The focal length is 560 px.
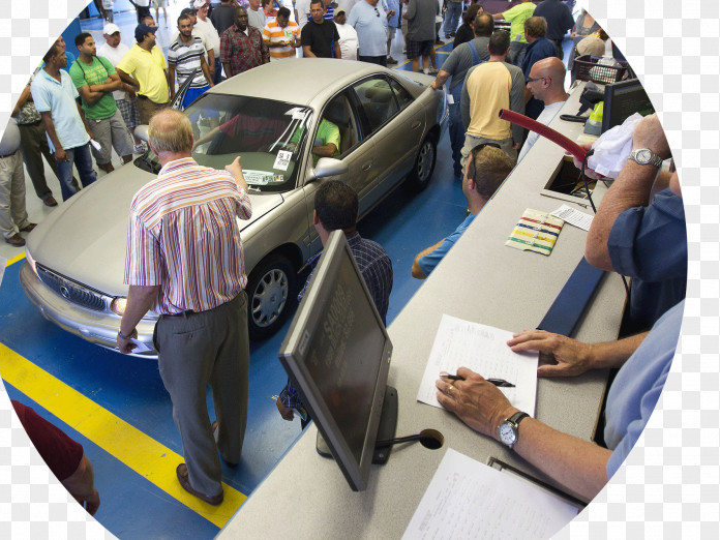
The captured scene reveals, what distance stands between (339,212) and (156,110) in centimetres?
478

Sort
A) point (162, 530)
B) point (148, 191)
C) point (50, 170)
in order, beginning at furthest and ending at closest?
point (50, 170) > point (162, 530) > point (148, 191)

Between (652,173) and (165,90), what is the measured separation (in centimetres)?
585

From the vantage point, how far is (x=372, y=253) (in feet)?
8.39

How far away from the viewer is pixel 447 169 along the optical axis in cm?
705

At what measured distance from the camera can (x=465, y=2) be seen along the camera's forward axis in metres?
15.4

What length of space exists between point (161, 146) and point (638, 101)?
3173 millimetres

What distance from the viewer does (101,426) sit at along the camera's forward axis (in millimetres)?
3494

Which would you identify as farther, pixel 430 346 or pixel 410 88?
pixel 410 88

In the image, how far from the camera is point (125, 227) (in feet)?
12.2

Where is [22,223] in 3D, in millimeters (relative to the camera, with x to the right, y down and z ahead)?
(-3408, -465, 5484)

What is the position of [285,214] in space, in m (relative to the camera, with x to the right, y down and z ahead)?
(-0.54, -0.40, 3.98)

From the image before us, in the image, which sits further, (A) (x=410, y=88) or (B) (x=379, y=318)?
(A) (x=410, y=88)

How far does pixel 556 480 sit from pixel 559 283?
1203 mm

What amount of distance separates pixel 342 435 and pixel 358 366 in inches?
10.7

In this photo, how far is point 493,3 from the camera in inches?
563

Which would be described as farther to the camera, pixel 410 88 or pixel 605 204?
pixel 410 88

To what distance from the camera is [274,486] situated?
5.67 ft

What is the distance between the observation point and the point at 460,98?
5848 millimetres

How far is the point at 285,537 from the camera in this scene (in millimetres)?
1587

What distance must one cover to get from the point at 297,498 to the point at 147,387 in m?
2.44

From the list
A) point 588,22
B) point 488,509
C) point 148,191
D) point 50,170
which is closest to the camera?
point 488,509

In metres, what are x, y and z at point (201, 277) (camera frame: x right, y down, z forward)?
(-0.71, 0.03, 2.48)
